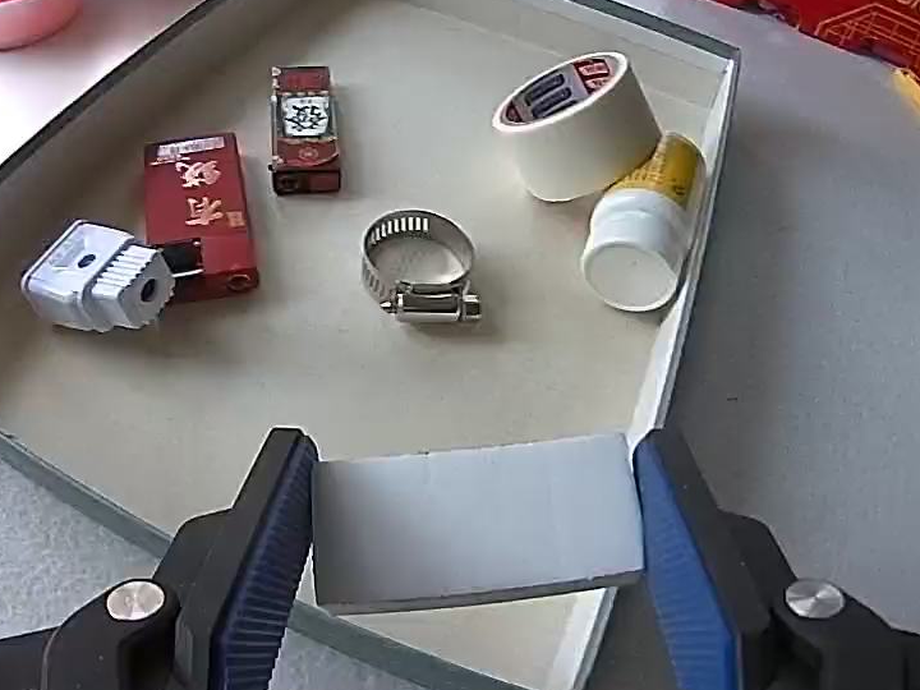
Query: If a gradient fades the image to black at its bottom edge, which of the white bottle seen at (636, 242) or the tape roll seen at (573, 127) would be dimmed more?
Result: the white bottle
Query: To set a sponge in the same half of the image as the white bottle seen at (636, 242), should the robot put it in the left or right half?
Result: right
